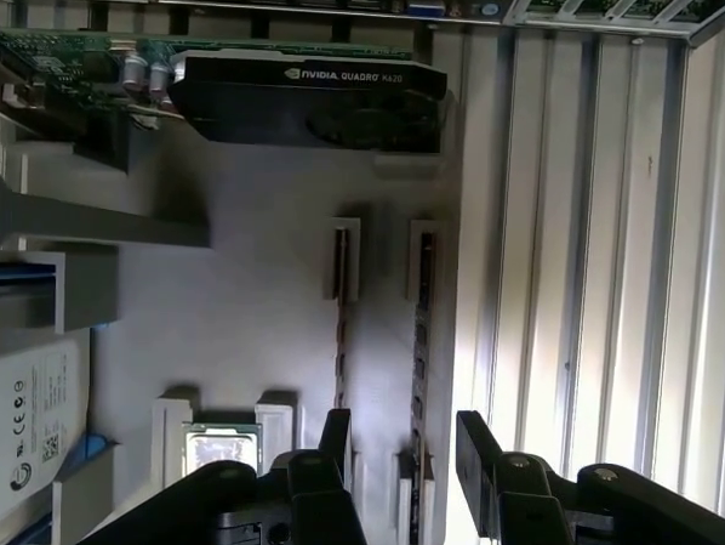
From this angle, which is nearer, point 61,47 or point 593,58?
point 61,47

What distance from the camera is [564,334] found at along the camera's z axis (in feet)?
0.739

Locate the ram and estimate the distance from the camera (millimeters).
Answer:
[422, 344], 218 millimeters

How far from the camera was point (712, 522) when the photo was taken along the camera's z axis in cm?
8.7

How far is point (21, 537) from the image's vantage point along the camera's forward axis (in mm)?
191

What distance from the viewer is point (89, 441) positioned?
0.748 feet

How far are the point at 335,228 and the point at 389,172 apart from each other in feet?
0.132

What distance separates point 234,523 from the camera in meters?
0.099

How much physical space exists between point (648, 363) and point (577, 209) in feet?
0.267

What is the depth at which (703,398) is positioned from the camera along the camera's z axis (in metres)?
0.224

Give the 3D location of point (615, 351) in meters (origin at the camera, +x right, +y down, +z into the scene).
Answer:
(0.121, 0.038, 0.225)

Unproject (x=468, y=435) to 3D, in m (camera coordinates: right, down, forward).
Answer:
(0.030, 0.047, 0.137)

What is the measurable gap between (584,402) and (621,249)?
7.5 cm

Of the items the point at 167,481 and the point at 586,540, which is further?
the point at 167,481

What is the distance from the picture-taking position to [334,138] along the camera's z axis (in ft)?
0.624

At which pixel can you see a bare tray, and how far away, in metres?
(383, 344), 0.223 metres

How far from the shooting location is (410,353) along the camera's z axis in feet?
0.734

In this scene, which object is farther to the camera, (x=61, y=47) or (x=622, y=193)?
(x=622, y=193)
